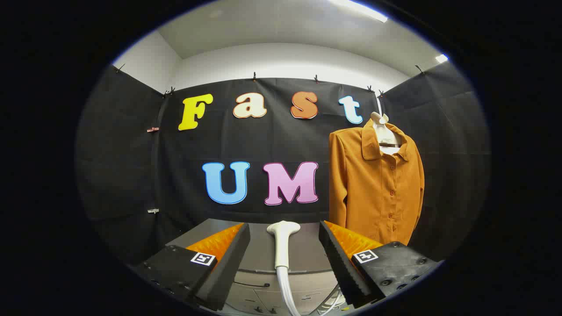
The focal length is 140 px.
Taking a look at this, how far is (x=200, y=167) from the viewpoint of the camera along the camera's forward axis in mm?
864

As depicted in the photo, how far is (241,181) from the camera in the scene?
902 millimetres

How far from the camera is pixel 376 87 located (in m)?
1.145

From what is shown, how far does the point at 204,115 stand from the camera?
88.2cm

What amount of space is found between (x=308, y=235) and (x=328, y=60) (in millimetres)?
1734

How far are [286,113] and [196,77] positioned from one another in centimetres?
100.0

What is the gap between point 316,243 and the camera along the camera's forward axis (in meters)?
0.368

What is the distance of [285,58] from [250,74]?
438 millimetres

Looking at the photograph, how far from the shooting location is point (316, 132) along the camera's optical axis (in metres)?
0.991

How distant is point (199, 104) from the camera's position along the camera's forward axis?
2.889ft

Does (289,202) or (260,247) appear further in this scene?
(289,202)

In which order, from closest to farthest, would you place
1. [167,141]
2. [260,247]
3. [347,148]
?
[260,247]
[347,148]
[167,141]

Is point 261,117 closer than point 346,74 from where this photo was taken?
Yes

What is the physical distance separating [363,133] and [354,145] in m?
0.060

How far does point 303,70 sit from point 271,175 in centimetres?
110.3

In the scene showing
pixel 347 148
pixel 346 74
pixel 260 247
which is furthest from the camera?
pixel 346 74

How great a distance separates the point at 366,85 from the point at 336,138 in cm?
132.1

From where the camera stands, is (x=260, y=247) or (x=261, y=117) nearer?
(x=260, y=247)

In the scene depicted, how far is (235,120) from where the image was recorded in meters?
0.916

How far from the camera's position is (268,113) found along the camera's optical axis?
3.127ft

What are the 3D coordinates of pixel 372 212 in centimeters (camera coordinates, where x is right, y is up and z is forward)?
(29.7, -18.7, 38.8)

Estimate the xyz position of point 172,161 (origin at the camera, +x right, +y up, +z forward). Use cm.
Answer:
(-82.5, 2.2, 82.8)

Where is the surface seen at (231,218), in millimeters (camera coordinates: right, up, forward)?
(-360, -433, 877)
